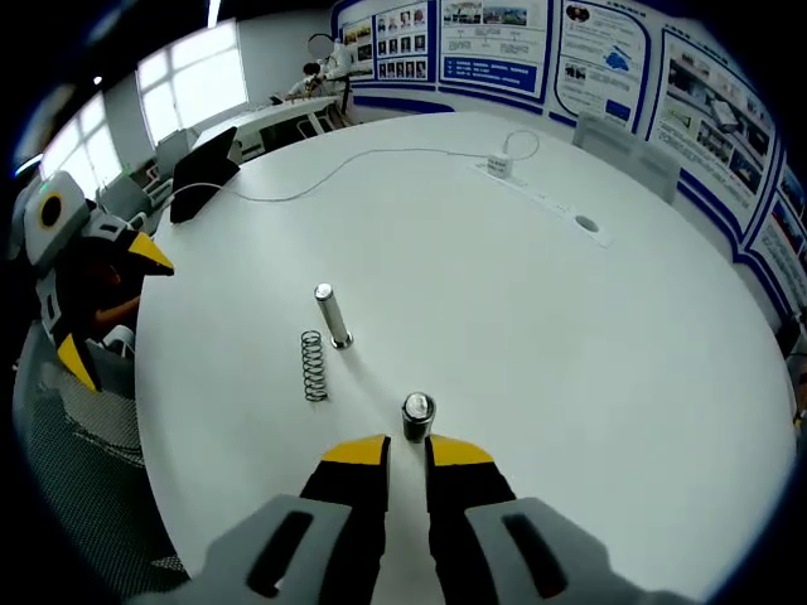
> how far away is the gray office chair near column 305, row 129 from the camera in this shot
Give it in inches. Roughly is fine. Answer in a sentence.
It's about 67in away.
